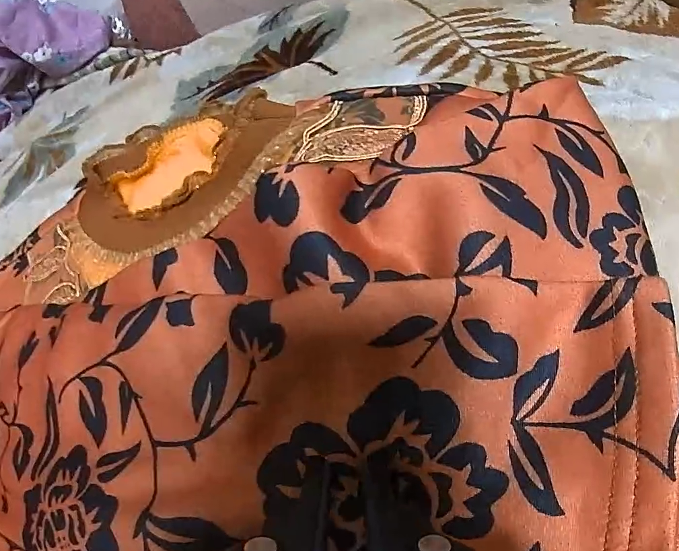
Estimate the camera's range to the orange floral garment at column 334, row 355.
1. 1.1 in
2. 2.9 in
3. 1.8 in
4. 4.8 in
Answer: 4.
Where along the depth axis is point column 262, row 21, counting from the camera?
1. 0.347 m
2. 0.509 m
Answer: 1.
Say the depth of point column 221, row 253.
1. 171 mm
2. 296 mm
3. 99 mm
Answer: 1.
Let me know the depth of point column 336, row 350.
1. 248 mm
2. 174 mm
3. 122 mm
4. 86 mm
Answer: 3.
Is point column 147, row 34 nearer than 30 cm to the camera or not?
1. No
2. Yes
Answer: 1.
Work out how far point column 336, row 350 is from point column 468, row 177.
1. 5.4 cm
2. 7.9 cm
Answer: 2.
